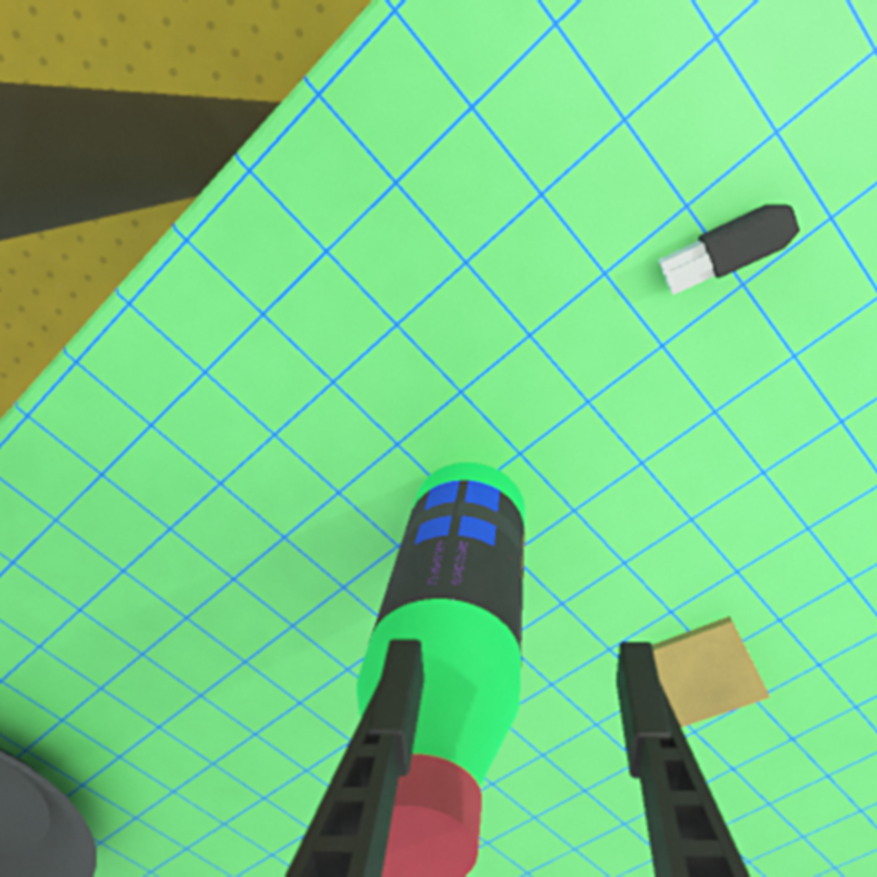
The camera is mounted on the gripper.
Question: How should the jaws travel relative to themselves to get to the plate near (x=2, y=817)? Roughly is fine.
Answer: 29 centimetres to the left; 25 centimetres down; 12 centimetres forward

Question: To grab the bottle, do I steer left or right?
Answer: Left

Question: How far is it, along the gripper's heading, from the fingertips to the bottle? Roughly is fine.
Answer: 2 centimetres

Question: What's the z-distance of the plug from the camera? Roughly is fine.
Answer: 22 centimetres

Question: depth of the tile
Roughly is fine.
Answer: 31 centimetres

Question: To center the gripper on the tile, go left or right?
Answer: Right

